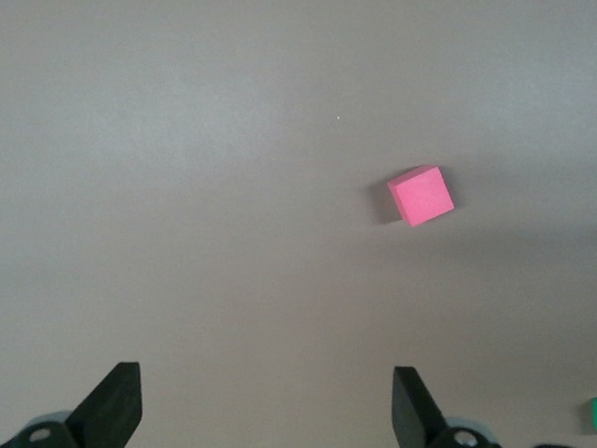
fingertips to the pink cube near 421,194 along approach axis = 39.2 cm
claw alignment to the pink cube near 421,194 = right: 17.3 cm and up: 7.2 cm
